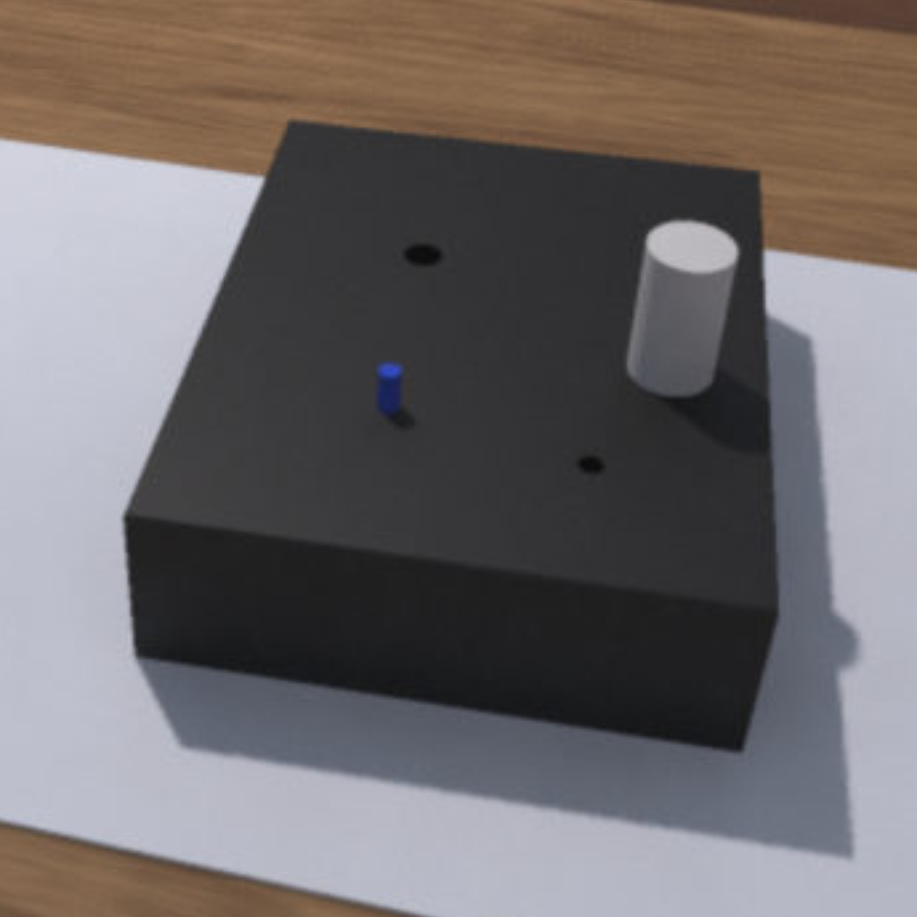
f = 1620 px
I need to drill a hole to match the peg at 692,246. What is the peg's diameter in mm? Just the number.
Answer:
18
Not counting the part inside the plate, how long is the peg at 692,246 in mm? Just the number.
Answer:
31
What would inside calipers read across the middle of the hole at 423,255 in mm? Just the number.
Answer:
9
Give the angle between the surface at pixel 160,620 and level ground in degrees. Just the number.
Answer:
90
